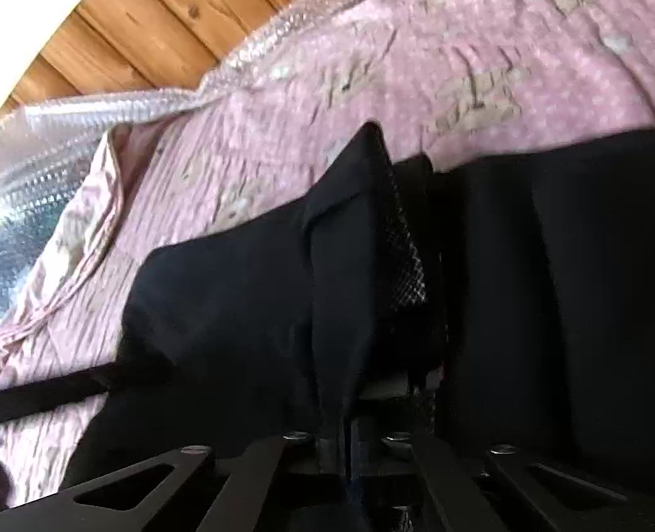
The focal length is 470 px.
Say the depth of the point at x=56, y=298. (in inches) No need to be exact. 18
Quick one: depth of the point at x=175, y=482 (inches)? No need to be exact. 3
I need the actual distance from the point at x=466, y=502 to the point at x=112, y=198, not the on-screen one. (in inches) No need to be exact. 20
